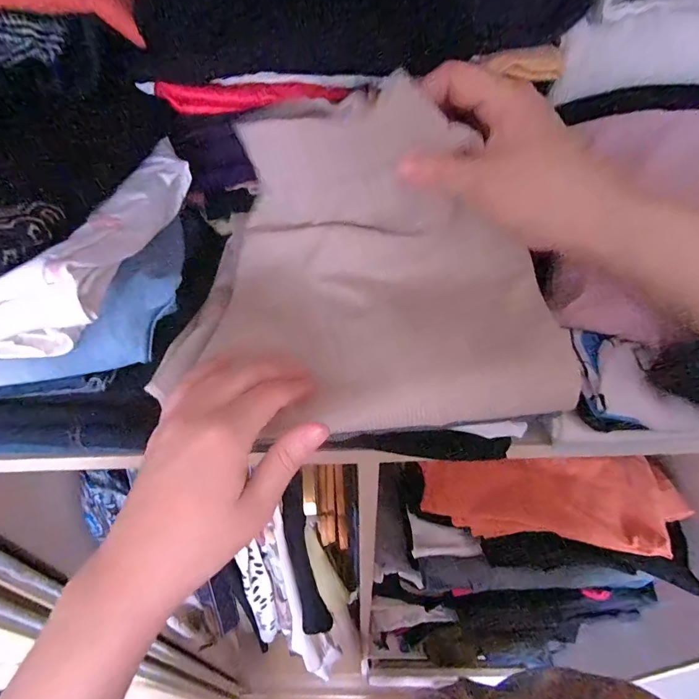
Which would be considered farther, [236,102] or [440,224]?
[236,102]

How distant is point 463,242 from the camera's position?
28.1 cm

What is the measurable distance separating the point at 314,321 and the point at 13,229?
0.200m

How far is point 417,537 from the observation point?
548mm

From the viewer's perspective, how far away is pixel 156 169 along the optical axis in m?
0.334

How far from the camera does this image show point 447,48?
385 millimetres

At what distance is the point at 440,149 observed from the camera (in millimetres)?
255

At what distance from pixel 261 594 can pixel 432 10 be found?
90.3cm

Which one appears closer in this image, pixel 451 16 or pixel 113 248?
pixel 113 248

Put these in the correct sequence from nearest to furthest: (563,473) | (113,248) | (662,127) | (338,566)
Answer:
(113,248)
(662,127)
(563,473)
(338,566)

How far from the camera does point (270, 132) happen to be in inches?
12.01

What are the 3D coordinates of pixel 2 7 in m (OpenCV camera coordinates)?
(-0.315, -0.307, 0.350)

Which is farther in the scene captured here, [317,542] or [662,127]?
[317,542]

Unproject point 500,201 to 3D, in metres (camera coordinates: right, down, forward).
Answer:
(0.099, -0.097, 0.269)

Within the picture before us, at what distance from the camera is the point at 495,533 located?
50.8cm

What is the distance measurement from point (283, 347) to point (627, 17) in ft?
1.411

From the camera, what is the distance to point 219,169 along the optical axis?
0.425m

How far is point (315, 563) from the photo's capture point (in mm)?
579

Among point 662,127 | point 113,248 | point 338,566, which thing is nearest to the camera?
point 113,248

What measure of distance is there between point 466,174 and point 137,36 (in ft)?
1.109

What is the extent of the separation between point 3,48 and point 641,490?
0.843 m

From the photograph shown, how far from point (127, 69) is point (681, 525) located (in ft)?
2.796

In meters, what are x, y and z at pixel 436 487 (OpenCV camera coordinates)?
(0.123, 0.201, 0.552)
